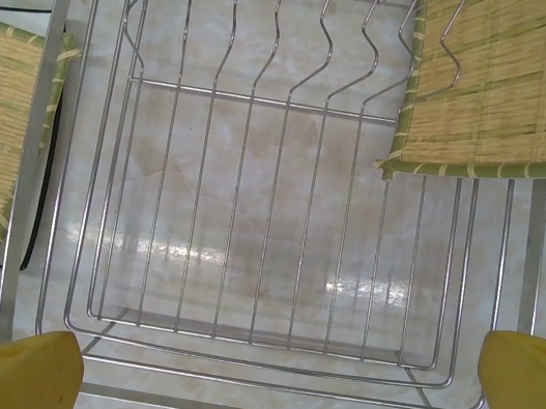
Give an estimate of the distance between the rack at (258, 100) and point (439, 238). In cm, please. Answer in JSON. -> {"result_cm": 19.8}
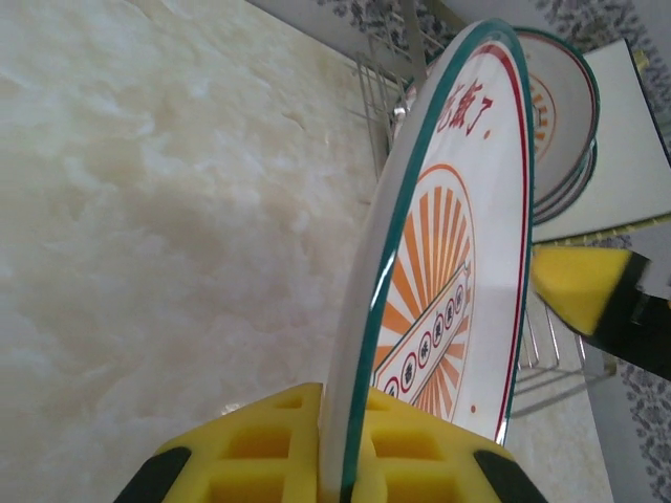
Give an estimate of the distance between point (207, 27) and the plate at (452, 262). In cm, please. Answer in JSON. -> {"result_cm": 31.8}
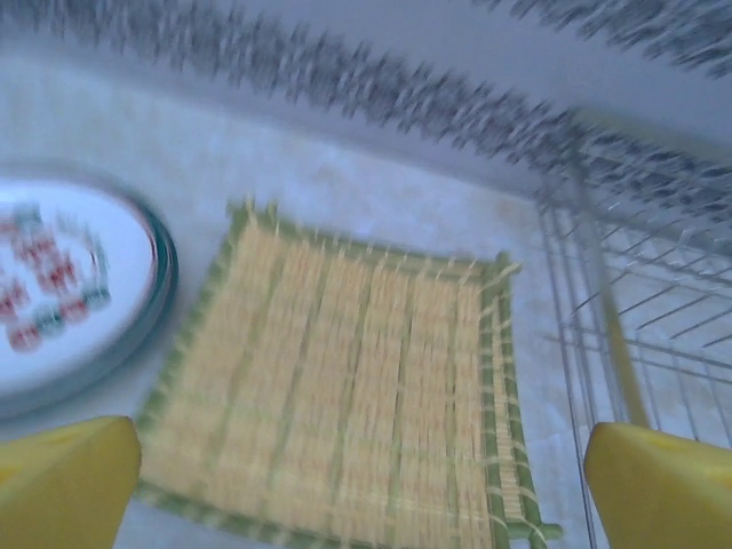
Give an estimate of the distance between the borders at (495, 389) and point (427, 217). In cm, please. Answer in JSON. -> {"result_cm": 19.2}
